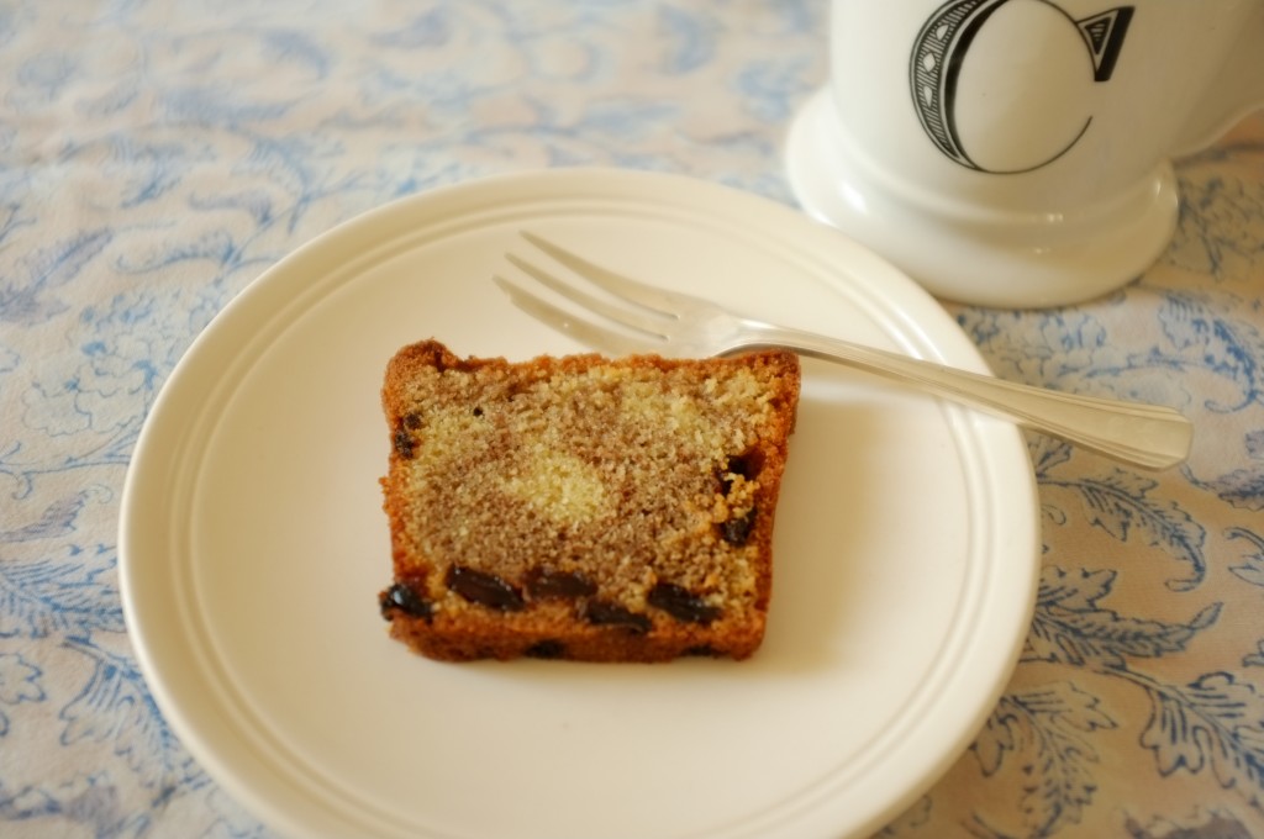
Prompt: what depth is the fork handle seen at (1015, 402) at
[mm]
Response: 305 millimeters

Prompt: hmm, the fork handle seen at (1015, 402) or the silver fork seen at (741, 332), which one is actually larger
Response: the silver fork

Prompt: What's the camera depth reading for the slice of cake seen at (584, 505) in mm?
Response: 292 millimeters

